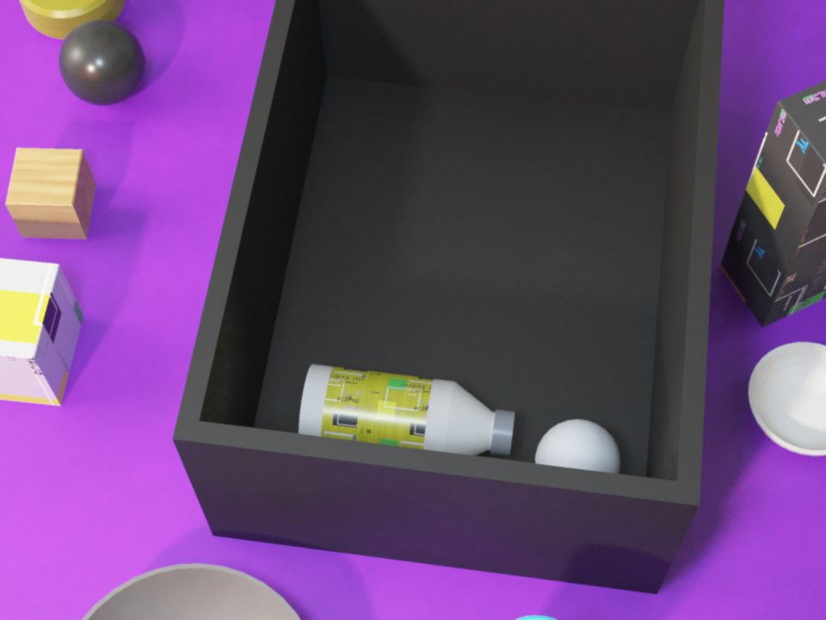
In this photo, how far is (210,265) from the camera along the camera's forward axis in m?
1.067

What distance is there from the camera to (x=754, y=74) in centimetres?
114.2

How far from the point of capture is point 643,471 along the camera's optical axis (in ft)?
3.224

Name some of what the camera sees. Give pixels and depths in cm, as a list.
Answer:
- ball [101,62]: 108.2 cm
- cube [51,193]: 104.0 cm

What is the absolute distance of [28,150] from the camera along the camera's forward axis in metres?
1.058

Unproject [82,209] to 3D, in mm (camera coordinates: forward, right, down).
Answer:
(1061, -246, -74)

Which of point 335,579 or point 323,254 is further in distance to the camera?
point 323,254

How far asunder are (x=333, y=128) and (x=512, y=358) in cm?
24.1

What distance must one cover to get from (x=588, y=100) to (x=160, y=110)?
338 mm

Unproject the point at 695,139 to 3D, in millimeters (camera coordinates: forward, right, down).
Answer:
(918, 182, -110)

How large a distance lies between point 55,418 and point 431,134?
0.358 m

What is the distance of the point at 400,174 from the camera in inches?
43.25

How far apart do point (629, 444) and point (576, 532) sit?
5.75 inches

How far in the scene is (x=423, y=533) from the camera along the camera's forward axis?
0.903 meters

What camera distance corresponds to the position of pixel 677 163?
102.0cm

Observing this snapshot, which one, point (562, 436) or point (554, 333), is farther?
point (554, 333)

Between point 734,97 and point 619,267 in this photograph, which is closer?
point 619,267

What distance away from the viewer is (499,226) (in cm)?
107.6
